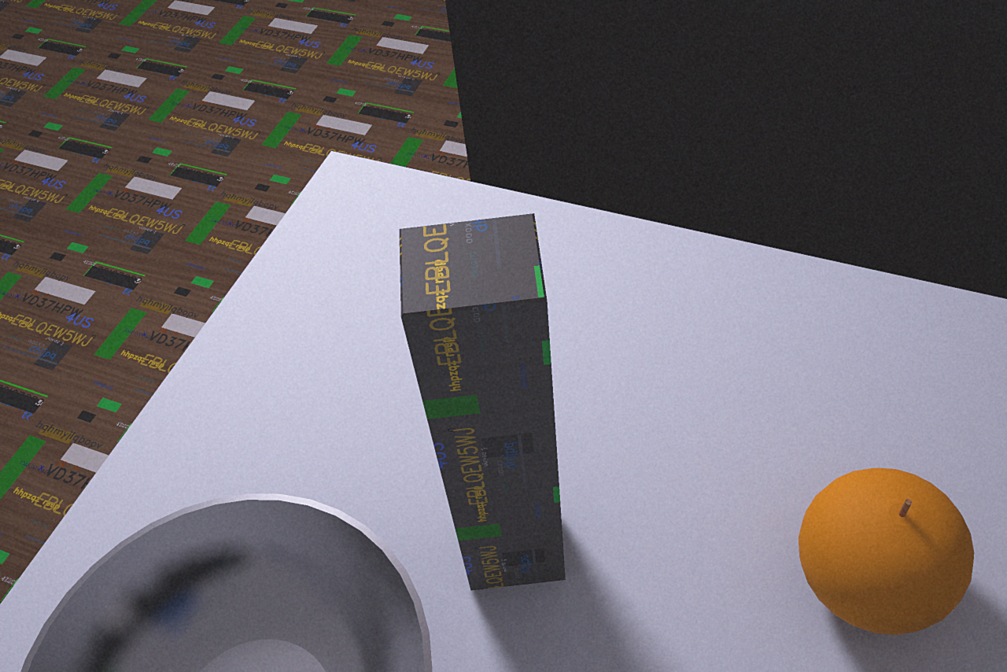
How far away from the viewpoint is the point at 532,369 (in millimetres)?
311

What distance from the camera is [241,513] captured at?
425 mm

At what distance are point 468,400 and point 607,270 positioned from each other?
25.2 centimetres

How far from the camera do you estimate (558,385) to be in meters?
0.508

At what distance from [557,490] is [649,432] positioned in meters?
0.124

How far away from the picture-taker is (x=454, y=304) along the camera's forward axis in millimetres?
286

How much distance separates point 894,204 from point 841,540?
1.486 ft

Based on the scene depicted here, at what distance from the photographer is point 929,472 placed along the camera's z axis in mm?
460

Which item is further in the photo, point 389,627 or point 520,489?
point 389,627

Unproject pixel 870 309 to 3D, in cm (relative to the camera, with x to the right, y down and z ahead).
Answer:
(20.0, -1.4, 52.3)

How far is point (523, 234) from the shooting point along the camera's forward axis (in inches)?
11.85

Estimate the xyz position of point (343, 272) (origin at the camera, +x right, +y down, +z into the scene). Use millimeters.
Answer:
(-95, -38, 570)

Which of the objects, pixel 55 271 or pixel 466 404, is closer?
pixel 466 404

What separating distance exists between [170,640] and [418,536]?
11.9 centimetres

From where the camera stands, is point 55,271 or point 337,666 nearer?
point 337,666

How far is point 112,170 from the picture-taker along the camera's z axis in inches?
67.92

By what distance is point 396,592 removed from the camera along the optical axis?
1.313ft
